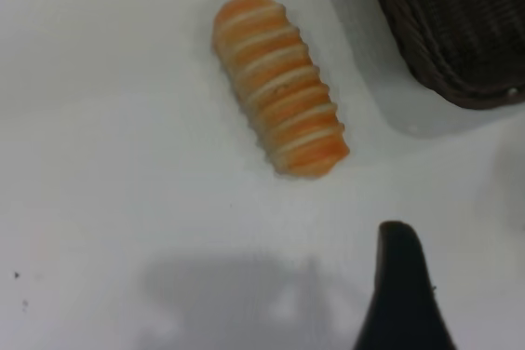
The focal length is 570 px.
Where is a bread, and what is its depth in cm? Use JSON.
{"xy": [279, 96], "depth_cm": 40.8}
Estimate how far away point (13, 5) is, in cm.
44.4
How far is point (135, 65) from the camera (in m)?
0.444
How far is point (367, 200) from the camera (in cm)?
44.0
